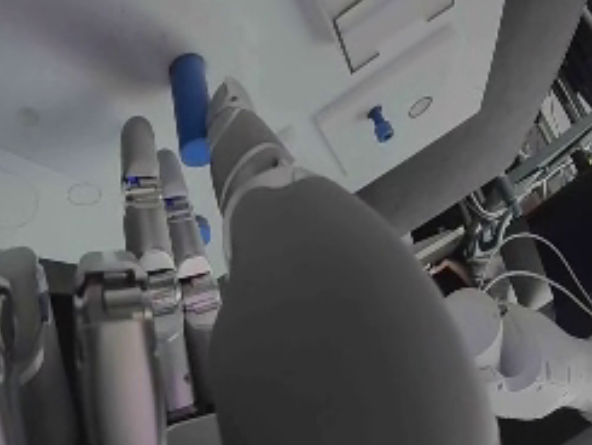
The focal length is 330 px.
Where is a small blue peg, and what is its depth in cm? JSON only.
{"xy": [189, 100], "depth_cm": 12.6}
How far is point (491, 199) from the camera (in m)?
1.091
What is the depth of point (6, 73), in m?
0.111
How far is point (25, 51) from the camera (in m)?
0.108
